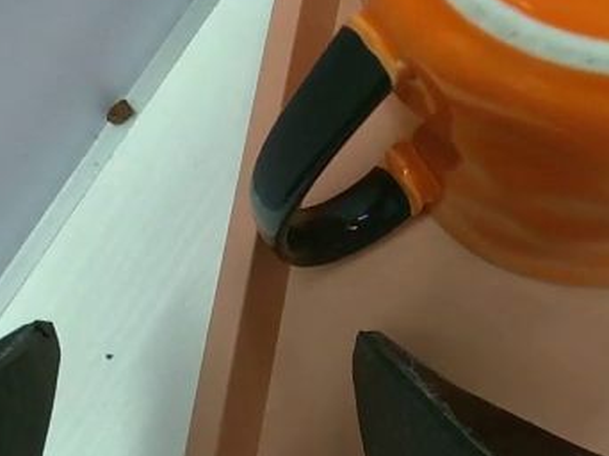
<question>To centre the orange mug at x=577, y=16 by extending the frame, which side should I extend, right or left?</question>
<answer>right</answer>
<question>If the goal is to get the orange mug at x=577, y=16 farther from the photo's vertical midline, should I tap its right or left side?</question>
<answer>left</answer>
